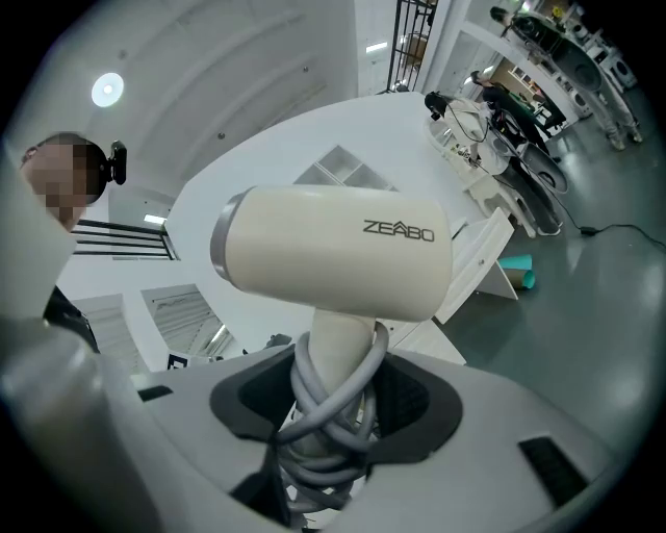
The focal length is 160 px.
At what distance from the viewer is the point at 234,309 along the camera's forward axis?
162.1 centimetres

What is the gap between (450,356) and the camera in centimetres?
79.8

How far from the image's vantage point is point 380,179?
3.988 ft

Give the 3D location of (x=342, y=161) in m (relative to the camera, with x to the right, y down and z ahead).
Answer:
(0.078, -1.046, 1.416)

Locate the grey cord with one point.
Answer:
(331, 417)

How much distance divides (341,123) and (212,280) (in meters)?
2.430

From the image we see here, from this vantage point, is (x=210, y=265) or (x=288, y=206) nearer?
(x=288, y=206)

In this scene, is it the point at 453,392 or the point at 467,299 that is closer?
the point at 453,392

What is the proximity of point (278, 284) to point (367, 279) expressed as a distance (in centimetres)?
4.5

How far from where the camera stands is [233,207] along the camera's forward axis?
0.083 metres

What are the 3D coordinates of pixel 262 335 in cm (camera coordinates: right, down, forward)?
(-80.6, 78.4, 157.4)

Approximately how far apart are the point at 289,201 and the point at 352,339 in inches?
3.27

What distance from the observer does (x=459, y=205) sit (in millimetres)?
1322

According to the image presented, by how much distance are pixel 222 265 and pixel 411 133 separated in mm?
2171

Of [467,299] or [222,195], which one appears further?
[222,195]

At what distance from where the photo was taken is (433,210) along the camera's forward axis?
0.073 m

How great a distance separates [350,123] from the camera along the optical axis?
1427 mm

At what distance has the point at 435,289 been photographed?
6.7 cm
